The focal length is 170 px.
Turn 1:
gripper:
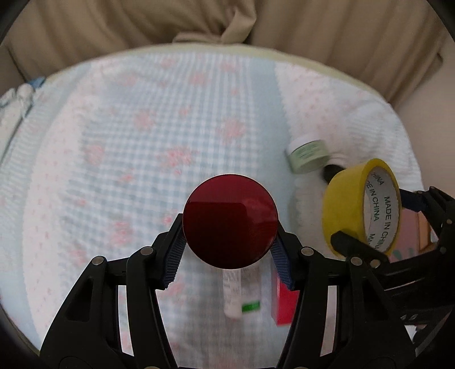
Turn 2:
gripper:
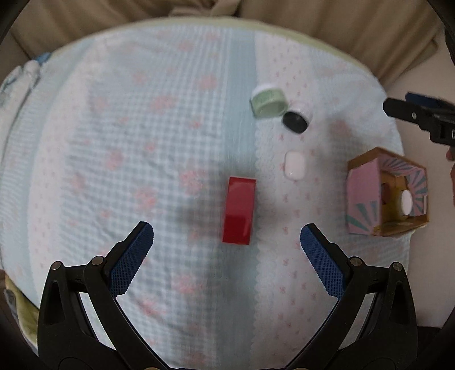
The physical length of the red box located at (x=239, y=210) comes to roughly 10.9 cm.
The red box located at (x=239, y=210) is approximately 4.6 cm in width.
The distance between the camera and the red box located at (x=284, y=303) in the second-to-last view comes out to 18.9 cm.
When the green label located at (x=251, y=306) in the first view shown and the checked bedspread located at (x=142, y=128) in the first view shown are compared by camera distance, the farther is the checked bedspread.
